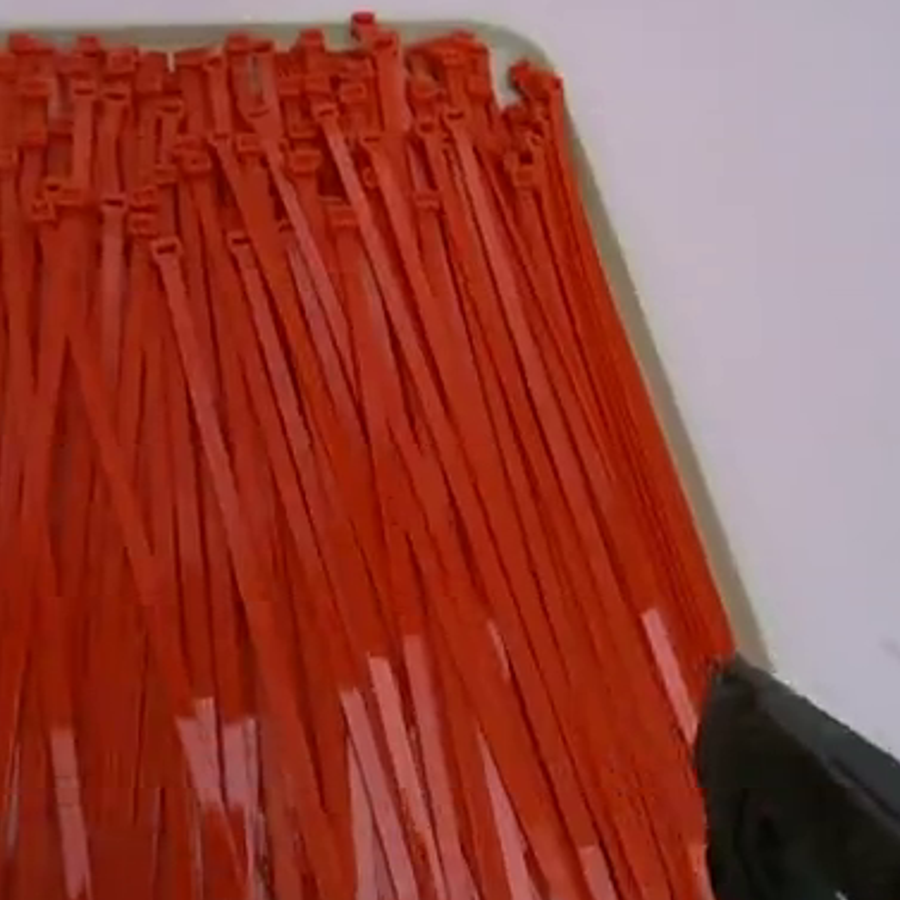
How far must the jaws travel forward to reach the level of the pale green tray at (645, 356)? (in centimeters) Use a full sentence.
Looking down the gripper's axis, the fingertips are behind the pale green tray at (645, 356) by 20.6 cm.
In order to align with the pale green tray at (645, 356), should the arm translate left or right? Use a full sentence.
Compared with the jaws, the pale green tray at (645, 356) is off to the right.
